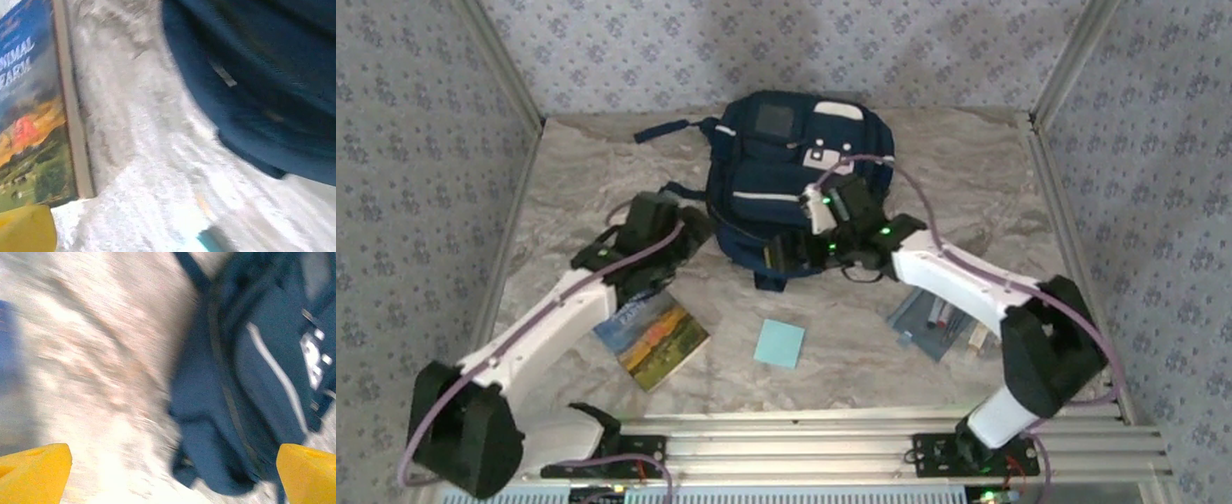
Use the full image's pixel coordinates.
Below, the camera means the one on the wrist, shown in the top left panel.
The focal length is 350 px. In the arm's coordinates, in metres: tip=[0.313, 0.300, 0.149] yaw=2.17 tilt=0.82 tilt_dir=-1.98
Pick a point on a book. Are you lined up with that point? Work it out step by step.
Book: at (21, 116)
Going straight down, the gripper lands at: (318, 188)
Gap right in the picture: about -0.267 m
Gap up in the picture: about 0.059 m
Picture right, in the arm's axes = (cos(yaw), sin(yaw)) = (cos(2.17), sin(2.17)) = (-0.564, 0.826)
Picture up, in the arm's axes = (-sin(yaw), cos(yaw)) = (-0.826, -0.564)
Move = gap right * picture right + gap up * picture up = -0.267 * (-0.564, 0.826) + 0.059 * (-0.826, -0.564) = (0.102, -0.254) m
Goal = tip + move = (0.313, 0.300) + (0.102, -0.254) = (0.415, 0.046) m
Length of the move = sqrt(0.102^2 + (-0.254)^2) = 0.274 m
Lined up (within 0.02 m)? 0.274 >= 0.02, so no
